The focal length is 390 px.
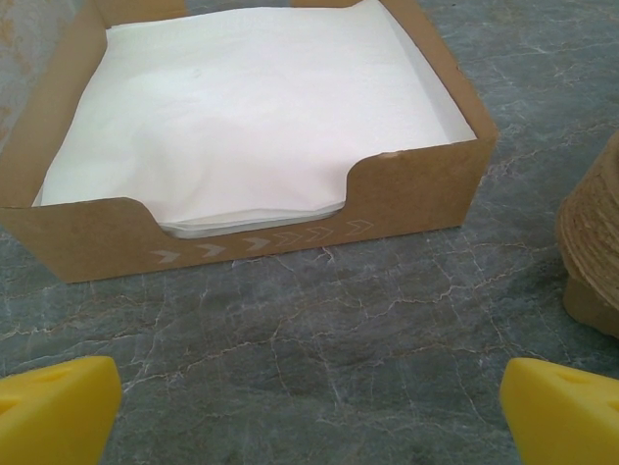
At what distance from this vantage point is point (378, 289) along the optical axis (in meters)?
0.18

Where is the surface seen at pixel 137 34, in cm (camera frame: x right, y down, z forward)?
(-12.4, -14.2, 27.3)

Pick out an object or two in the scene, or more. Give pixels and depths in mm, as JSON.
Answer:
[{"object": "napkins", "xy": [251, 105], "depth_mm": 209}]

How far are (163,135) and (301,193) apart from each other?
0.09 metres

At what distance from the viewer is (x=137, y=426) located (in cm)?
14.8

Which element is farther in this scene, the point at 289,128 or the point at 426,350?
the point at 289,128

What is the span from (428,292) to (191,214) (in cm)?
11.2

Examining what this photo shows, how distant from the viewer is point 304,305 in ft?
0.58

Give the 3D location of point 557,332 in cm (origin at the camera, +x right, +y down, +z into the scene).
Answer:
(10.5, 4.2, 16.3)

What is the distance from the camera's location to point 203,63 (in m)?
0.24

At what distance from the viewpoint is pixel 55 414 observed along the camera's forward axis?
0.236 ft

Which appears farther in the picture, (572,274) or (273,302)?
(273,302)

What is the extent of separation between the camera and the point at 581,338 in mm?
161

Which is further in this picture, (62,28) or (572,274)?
(62,28)

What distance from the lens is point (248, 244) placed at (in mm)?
180

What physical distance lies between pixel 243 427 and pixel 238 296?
0.186 feet

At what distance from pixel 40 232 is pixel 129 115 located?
87 millimetres

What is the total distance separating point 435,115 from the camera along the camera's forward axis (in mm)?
182
